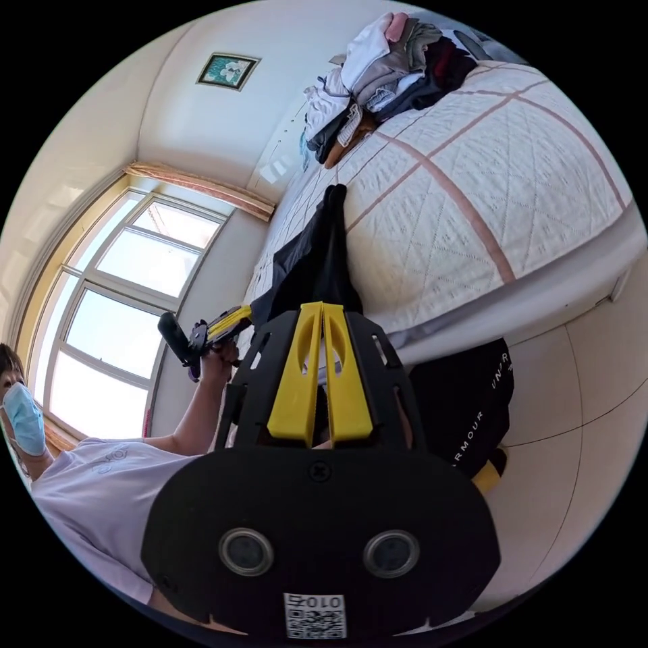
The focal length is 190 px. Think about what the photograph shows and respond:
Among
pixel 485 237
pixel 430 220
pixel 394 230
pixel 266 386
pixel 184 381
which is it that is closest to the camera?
pixel 266 386

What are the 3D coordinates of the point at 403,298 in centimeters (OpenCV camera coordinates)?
(8.2, -3.5, 18.8)

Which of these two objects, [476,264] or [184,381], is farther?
[184,381]

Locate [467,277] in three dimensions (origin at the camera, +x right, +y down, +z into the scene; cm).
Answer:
(12.4, -4.7, 13.5)

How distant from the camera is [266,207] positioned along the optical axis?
1785 mm

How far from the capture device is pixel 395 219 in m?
0.19

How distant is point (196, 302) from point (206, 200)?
1.35 m

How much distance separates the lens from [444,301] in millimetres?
158

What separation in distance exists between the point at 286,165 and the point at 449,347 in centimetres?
231.3

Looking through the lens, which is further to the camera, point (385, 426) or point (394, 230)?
point (394, 230)

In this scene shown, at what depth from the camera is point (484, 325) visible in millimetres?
172

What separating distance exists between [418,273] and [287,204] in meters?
1.42

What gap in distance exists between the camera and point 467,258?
0.424 feet

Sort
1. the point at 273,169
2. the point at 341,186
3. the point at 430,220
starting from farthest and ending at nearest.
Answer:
the point at 273,169, the point at 341,186, the point at 430,220

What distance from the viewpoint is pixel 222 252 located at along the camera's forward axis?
5.077 feet

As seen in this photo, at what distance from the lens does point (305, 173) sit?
1200mm

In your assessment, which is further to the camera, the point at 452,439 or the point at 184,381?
the point at 184,381

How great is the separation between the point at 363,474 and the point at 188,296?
173.6 cm

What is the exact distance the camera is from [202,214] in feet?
5.52

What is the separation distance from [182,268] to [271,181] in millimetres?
1366

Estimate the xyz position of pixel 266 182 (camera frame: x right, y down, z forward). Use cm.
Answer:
(-67.9, -170.4, 172.4)

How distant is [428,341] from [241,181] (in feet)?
8.32
